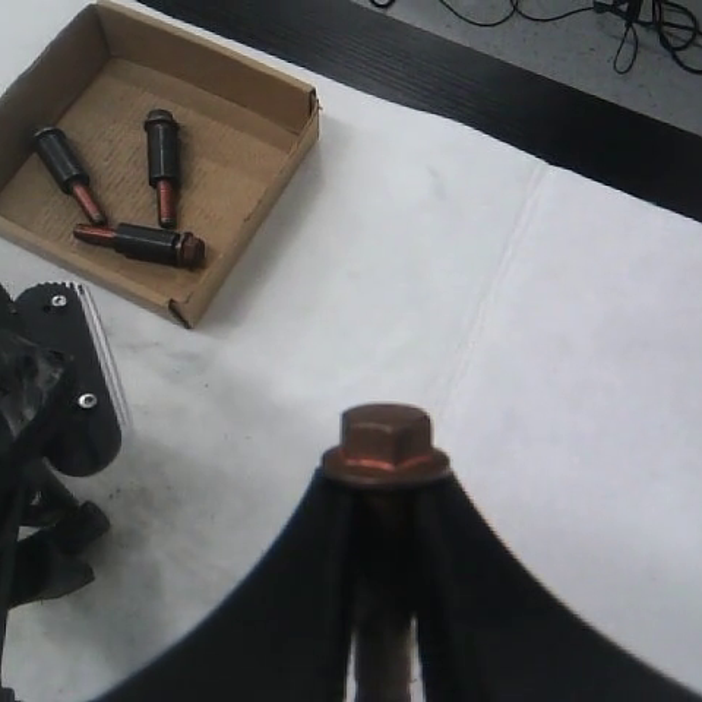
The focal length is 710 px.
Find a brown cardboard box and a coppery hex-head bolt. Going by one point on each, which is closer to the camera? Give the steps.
Brown cardboard box: pixel (117, 65), depth ≈ 46.8 cm
Coppery hex-head bolt: pixel (385, 452), depth ≈ 10.7 cm
Comparison: 10.7 < 46.8
Closer to the camera: coppery hex-head bolt
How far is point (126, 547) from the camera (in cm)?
36.0
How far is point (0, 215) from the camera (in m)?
0.42
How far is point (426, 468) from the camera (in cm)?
10.9
